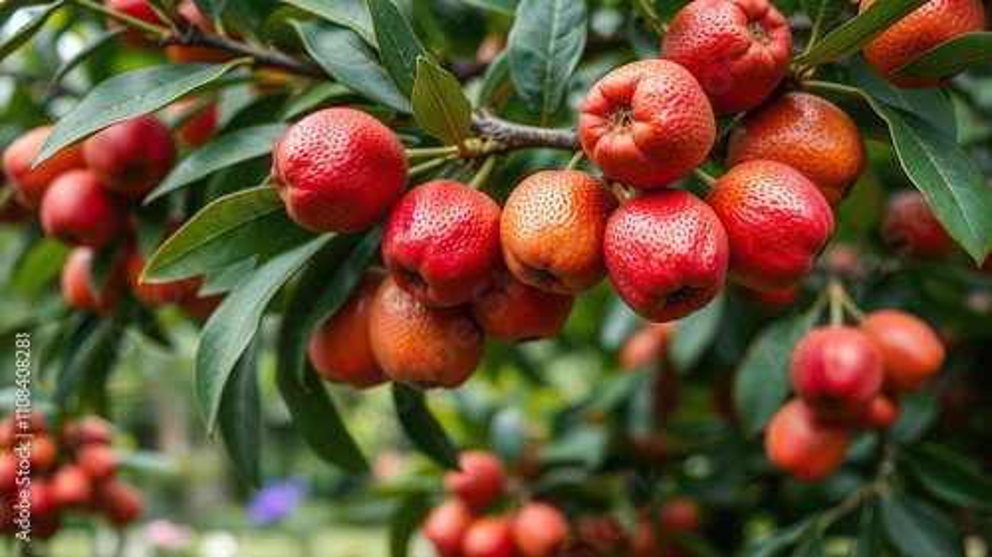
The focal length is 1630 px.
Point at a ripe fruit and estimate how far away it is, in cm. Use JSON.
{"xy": [804, 141], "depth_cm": 48.7}
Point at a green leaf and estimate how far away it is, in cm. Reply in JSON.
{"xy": [129, 100], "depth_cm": 54.3}
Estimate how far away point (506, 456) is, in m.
0.795
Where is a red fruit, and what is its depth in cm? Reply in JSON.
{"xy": [665, 254], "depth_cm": 45.5}
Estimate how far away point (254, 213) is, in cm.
52.6
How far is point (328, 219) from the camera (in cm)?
49.1
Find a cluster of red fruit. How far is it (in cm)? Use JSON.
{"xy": [850, 387], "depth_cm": 60.2}
